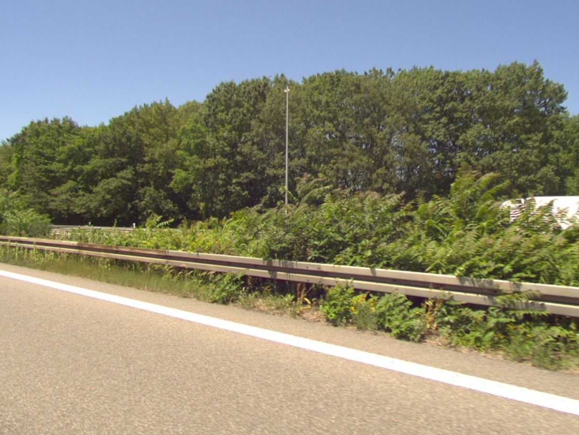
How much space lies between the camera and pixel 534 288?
16.6 ft

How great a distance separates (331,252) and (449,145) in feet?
185

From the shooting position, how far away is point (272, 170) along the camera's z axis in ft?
198

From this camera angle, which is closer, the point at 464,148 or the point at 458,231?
the point at 458,231

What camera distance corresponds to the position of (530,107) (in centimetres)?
5656

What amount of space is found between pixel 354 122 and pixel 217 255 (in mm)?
53289

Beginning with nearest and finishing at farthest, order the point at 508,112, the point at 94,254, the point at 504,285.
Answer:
the point at 504,285 < the point at 94,254 < the point at 508,112

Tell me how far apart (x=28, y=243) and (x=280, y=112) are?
46662mm

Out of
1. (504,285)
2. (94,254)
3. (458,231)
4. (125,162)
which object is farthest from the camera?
(125,162)

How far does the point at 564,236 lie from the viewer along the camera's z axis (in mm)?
5615

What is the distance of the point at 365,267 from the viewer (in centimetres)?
681

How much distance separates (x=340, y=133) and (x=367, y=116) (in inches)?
172

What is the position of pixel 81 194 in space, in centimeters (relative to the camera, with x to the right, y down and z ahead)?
(-3333, -365, 7713)

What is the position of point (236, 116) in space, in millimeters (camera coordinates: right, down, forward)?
(-6912, -12820, 62021)

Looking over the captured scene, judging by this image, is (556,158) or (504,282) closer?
(504,282)

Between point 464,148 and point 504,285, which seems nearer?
point 504,285

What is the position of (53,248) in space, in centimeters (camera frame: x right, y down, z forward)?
(-650, 83, 1334)

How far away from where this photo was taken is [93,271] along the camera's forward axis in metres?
11.0

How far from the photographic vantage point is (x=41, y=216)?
17.2 meters

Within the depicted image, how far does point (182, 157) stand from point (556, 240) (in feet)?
208

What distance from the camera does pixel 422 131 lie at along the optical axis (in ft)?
189

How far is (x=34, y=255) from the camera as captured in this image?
45.9ft

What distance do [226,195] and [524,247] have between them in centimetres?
6287
